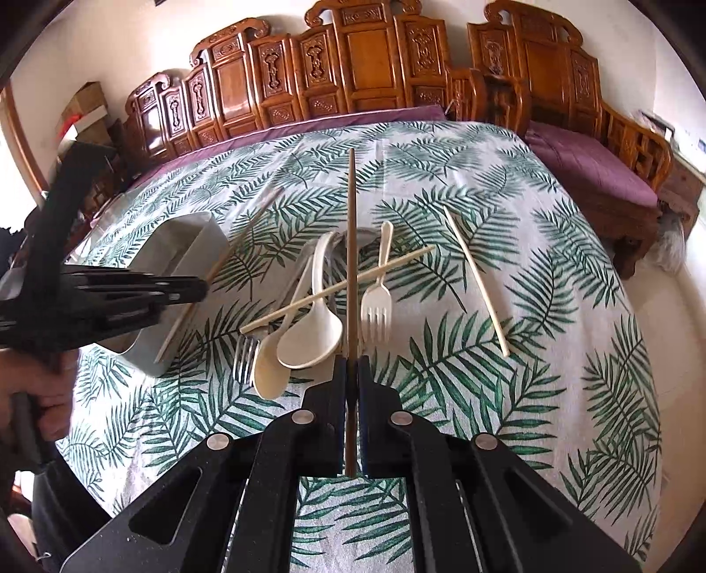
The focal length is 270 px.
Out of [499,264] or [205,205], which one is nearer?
[499,264]

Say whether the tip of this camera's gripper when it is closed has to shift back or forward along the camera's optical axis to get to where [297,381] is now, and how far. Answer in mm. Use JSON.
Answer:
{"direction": "forward", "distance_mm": 77}

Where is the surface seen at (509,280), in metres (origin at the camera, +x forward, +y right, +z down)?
(0.230, 0.152, -0.016)

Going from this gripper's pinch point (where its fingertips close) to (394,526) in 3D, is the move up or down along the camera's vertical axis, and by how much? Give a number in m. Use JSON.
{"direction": "down", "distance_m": 0.112}

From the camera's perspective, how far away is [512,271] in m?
0.236

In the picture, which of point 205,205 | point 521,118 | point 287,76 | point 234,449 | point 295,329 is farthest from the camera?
point 287,76

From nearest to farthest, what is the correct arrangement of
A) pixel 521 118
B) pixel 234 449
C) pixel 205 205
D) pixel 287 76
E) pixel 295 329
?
pixel 234 449 → pixel 295 329 → pixel 205 205 → pixel 521 118 → pixel 287 76

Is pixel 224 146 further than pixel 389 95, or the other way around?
pixel 224 146

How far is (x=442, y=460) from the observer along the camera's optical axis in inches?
2.41

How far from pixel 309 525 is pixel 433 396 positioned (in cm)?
13.0

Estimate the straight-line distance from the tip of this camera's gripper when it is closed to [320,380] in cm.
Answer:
8.4

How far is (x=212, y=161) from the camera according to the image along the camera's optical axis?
2.005 ft

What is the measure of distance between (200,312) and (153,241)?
15.7 cm

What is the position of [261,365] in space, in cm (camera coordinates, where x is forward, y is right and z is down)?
(19.1, -6.7, 5.1)

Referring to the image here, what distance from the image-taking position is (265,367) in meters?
0.192

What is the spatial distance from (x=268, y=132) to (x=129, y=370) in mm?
1181

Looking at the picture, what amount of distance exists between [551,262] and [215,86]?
1.633 metres

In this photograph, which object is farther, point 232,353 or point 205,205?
point 205,205

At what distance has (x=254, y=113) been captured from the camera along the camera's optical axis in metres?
1.084

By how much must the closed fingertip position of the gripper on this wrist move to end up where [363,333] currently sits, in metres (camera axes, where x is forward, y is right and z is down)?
(0.092, 0.009, -0.007)

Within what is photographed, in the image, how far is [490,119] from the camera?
0.546 meters

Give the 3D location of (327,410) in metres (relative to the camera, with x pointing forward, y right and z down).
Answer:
(0.085, -0.008, 0.038)

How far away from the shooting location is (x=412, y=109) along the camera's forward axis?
0.927 metres

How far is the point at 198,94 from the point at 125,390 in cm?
159.8

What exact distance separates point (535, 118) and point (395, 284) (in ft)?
4.133

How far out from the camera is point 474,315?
215 mm

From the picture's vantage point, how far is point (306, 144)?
52.3cm
